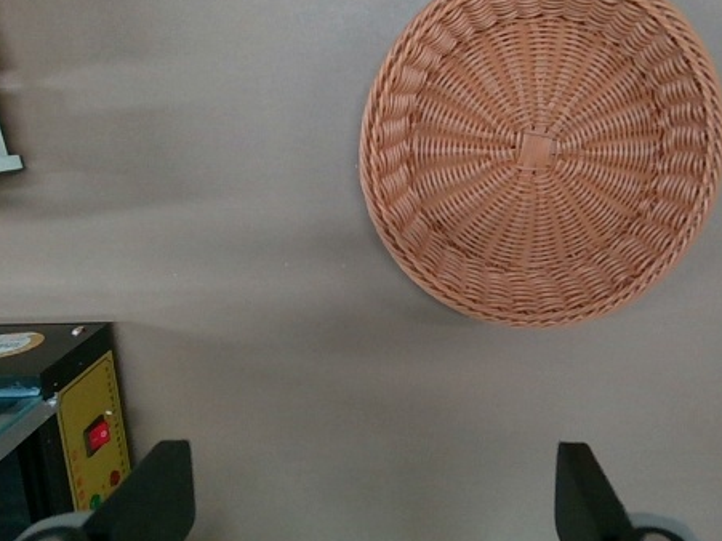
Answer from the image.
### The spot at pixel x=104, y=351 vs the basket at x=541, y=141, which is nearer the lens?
Going with the basket at x=541, y=141.

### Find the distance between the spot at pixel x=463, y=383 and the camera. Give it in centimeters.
Around 59.8 centimeters.

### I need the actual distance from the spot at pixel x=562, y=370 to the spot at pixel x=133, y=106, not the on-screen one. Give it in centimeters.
roughly 45.9 centimeters

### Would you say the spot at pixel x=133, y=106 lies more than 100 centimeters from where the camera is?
no

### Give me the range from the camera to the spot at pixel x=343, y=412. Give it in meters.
Depth: 0.617 meters.

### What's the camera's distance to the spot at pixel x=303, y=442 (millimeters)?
630 millimeters.

